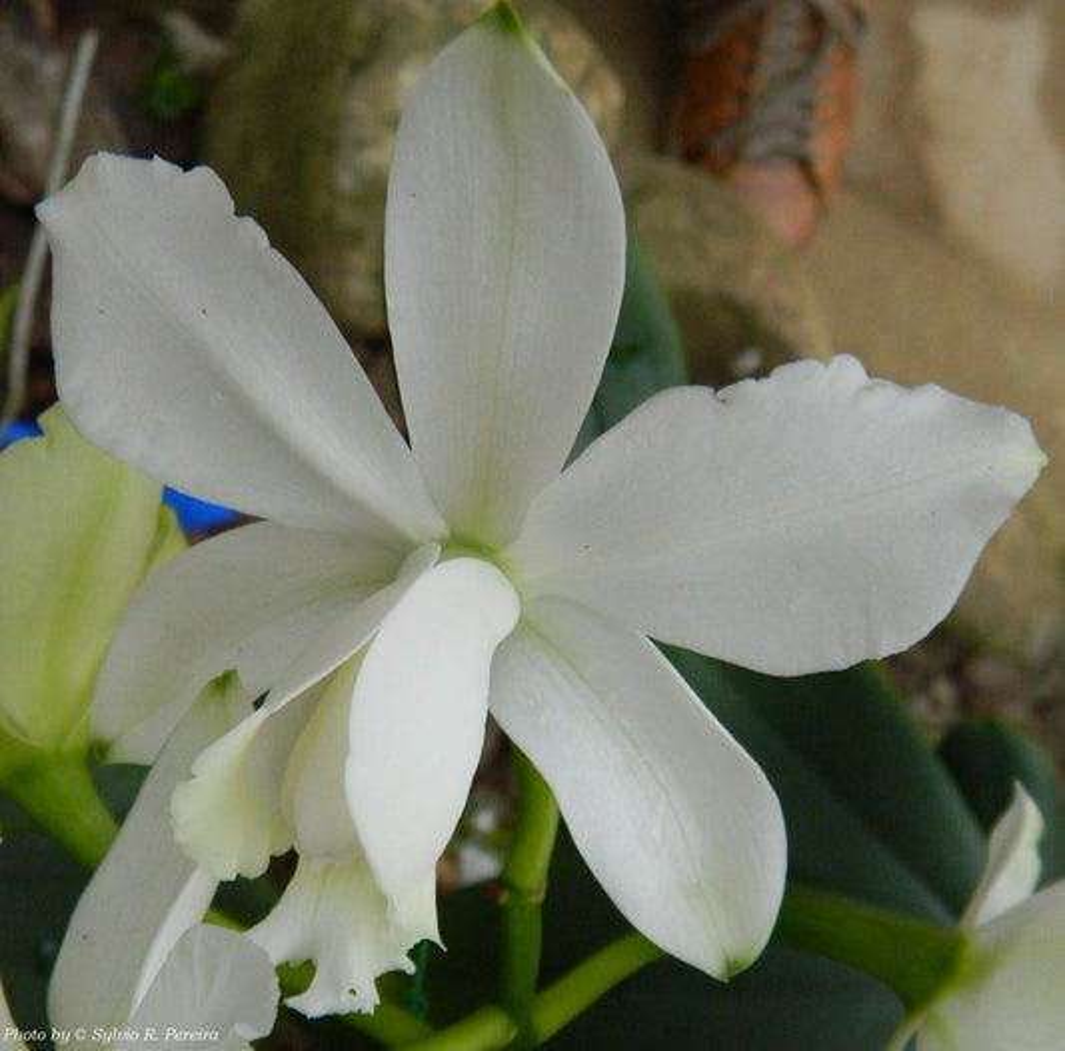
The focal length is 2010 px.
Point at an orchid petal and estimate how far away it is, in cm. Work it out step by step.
Location: (498, 274)
Edges: (494, 542), (502, 6)
Apparent size = sqrt((502 - 494)^2 + (542 - 6)^2) = 536 px
True size ≈ 6.3 cm
Distance = focal length * true size / apparent size = 2010 * 6.3 / 536 = 23.6 cm
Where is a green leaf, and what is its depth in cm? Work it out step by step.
Location: (854, 786)
Edges: (674, 650), (962, 906)
Apparent size = sqrt((962 - 674)^2 + (906 - 650)^2) = 385 px
True size ≈ 6.8 cm
Distance = focal length * true size / apparent size = 2010 * 6.8 / 385 = 35.5 cm
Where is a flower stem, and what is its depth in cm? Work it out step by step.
Location: (872, 942)
Edges: (782, 910), (956, 970)
Apparent size = sqrt((956 - 782)^2 + (970 - 910)^2) = 184 px
True size ≈ 2.5 cm
Distance = focal length * true size / apparent size = 2010 * 2.5 / 184 = 27.3 cm
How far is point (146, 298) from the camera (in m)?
0.236
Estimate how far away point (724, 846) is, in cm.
24.3
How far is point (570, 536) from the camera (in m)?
0.245
